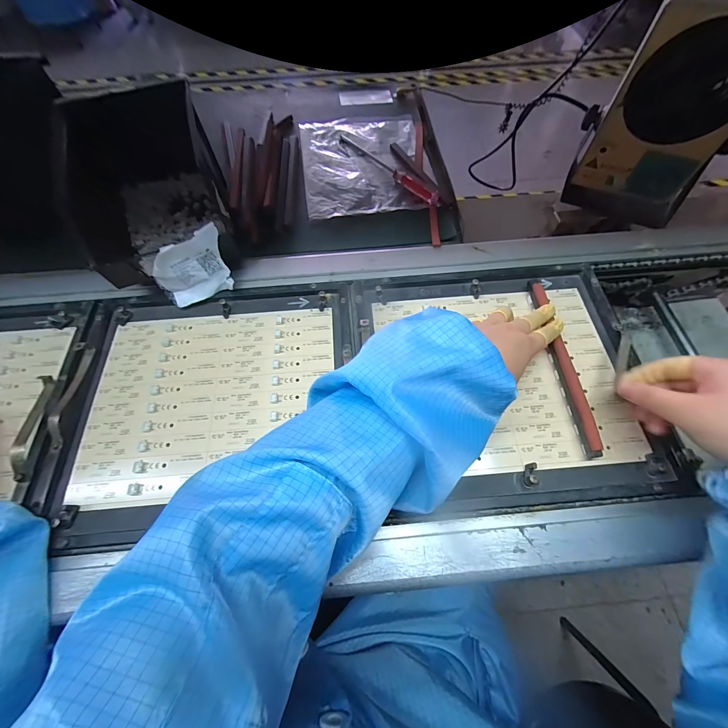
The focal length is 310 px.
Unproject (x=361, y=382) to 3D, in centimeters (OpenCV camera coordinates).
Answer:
(-0.2, 1.2, 20.6)

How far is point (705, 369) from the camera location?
242 millimetres

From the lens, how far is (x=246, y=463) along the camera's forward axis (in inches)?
7.24

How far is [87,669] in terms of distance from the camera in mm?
122

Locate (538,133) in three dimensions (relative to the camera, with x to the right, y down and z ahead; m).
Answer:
(0.375, -0.496, 0.675)

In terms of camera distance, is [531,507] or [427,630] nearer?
[531,507]

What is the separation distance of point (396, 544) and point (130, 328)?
391 mm

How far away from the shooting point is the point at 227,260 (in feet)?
1.212

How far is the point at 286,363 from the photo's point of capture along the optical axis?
14.14 inches

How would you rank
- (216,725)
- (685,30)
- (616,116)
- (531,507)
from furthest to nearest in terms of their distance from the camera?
(616,116)
(685,30)
(531,507)
(216,725)

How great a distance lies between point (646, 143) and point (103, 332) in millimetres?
743

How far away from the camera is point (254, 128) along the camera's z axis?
1.732ft

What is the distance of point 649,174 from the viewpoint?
452 mm

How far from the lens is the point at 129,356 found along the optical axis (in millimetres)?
367

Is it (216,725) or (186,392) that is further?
(186,392)

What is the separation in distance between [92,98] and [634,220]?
789mm

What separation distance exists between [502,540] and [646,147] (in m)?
0.540

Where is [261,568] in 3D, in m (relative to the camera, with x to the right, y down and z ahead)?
(-0.055, 0.109, 0.167)

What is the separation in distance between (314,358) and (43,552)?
29.1cm

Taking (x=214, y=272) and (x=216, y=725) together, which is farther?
(x=214, y=272)

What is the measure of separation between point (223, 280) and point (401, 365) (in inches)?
11.04

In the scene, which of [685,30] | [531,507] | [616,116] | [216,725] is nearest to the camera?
[216,725]

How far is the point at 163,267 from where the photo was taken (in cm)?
35.4
